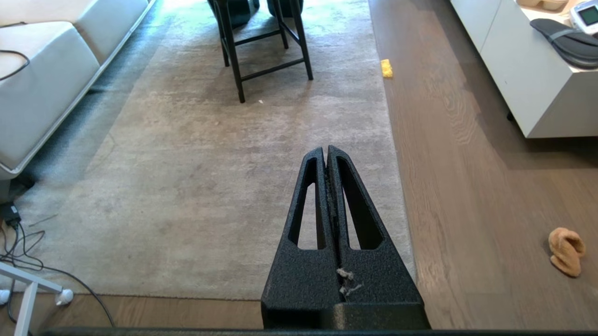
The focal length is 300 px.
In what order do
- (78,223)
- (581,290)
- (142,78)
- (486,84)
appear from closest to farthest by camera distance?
1. (581,290)
2. (78,223)
3. (486,84)
4. (142,78)

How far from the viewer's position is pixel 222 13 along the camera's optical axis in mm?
1273

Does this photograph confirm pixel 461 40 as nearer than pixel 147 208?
No

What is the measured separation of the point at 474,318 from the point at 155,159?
4.621ft

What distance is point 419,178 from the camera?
1221mm

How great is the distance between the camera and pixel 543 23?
103.3cm

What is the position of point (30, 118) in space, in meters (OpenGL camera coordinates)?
(-1.166, 0.236, -1.303)

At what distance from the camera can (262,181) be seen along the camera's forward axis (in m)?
1.28

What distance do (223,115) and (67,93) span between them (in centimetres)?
76.3

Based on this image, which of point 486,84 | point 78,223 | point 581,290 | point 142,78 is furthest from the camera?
point 142,78

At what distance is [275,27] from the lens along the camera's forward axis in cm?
207.6

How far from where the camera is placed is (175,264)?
1096 mm

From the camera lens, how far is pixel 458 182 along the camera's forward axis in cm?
119.0

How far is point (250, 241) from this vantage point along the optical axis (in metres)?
1.12

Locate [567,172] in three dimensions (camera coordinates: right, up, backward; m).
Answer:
(1.047, -0.001, -1.167)

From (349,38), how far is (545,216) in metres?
1.43

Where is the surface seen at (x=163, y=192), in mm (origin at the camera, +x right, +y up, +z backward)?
(-585, -86, -1300)

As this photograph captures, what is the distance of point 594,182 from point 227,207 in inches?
55.38

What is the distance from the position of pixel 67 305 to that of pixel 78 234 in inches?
11.16

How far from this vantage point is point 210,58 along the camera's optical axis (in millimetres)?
1919

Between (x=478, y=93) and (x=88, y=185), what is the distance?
1.90 metres

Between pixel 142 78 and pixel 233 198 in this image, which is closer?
pixel 233 198
